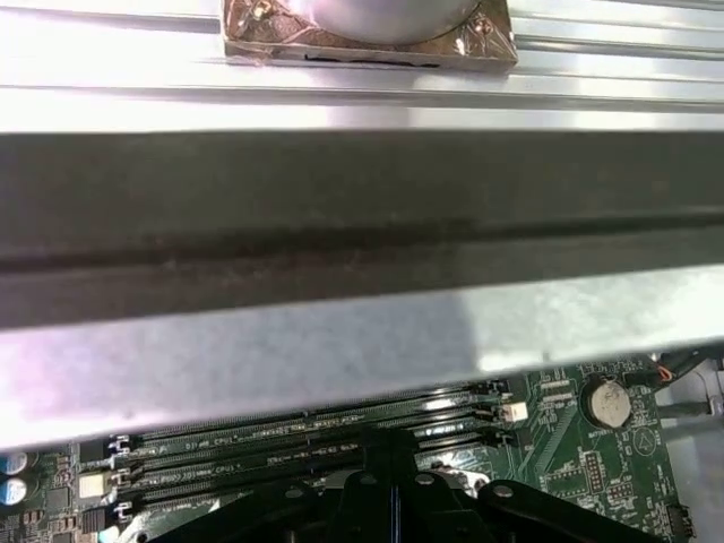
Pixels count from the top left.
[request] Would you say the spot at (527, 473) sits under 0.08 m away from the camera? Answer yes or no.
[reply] no
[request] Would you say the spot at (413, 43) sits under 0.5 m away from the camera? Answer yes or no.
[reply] yes
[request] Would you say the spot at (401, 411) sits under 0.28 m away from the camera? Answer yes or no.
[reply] yes
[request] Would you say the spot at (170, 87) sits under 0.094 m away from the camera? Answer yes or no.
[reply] no
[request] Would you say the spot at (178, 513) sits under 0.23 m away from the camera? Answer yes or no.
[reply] yes
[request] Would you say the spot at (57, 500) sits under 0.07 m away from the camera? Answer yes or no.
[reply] no
